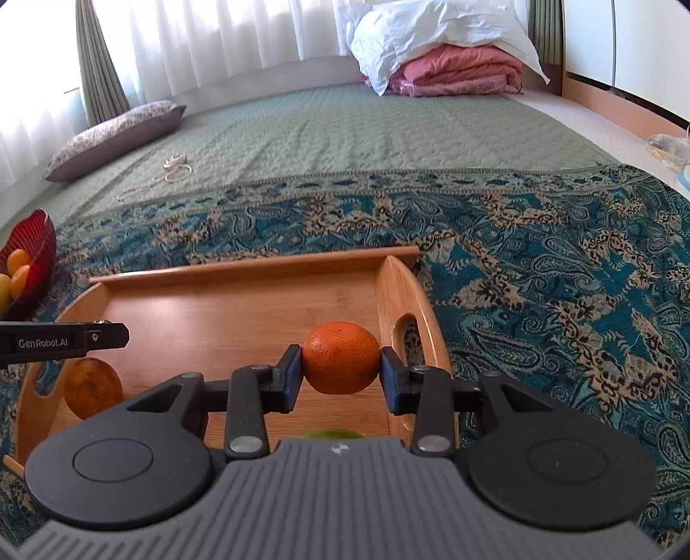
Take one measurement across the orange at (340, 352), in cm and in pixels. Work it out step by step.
Real size: about 3.1 cm
Edge pixels: (340, 321), (340, 393)
Apparent size = 393 - 321 = 72 px
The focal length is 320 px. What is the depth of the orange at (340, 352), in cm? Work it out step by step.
Depth = focal length * real size / apparent size = 320 * 3.1 / 72 = 13.8 cm
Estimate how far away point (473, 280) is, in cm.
26.2
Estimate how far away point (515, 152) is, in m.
0.513
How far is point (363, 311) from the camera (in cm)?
25.9
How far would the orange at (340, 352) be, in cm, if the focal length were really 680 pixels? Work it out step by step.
Depth = focal length * real size / apparent size = 680 * 3.1 / 72 = 29.3 cm
